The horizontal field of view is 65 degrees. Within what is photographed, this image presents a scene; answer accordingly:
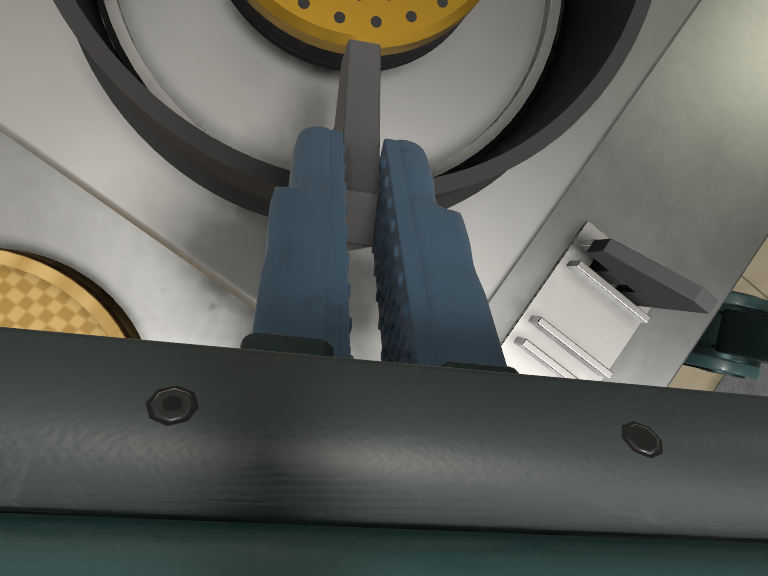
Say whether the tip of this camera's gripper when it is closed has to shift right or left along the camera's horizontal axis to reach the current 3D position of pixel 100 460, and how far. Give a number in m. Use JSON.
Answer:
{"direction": "left", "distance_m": 0.018}

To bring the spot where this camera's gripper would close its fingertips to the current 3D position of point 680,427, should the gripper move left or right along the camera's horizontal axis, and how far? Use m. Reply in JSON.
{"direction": "right", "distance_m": 0.041}

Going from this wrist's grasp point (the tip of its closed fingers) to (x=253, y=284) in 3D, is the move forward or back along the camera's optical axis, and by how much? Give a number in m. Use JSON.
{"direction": "forward", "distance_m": 0.124}

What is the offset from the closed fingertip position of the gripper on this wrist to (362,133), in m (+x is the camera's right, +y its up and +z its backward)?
(0.002, 0.008, 0.003)

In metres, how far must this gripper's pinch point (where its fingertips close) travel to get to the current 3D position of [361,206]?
0.016

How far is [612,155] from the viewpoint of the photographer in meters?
0.386

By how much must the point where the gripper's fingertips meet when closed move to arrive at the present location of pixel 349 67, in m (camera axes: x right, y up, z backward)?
(-0.002, 0.028, -0.008)

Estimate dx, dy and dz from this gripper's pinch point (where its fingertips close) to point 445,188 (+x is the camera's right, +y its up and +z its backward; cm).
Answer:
(2.9, 0.6, -6.6)

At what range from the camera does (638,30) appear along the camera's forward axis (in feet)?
0.748

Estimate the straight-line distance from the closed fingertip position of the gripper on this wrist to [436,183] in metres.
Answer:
0.071

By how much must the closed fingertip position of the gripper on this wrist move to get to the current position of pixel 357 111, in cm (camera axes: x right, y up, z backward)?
(0.0, 1.5, 0.0)

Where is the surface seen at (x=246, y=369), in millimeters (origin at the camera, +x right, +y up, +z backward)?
(-15, -9, -64)

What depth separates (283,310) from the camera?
90 millimetres

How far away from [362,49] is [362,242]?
5.9cm

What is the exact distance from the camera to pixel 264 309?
0.090 m

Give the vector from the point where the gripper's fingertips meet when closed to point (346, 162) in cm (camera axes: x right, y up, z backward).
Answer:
(-0.2, 0.0, 0.9)

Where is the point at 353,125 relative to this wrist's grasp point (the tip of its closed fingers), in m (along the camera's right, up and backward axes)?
(-0.001, 0.010, 0.002)

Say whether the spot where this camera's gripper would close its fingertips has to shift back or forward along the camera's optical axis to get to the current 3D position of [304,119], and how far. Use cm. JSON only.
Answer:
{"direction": "forward", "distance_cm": 12.5}
